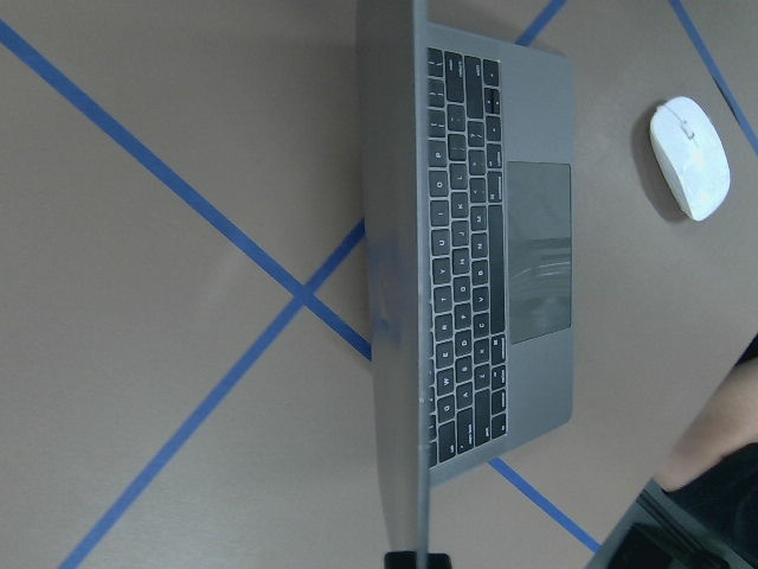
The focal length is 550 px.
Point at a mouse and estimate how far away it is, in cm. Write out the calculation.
Pixel: (688, 147)
Opposite edges: (666, 102), (716, 209)
Size in the image = √((716 − 666)² + (209 − 102)²) = 118 px
Actual size ≈ 10.8 cm
Depth = focal length × actual size / size in the image = 550 × 10.8 / 118 = 50.3 cm
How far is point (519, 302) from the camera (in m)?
0.430
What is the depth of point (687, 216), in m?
0.515
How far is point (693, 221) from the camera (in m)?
0.520
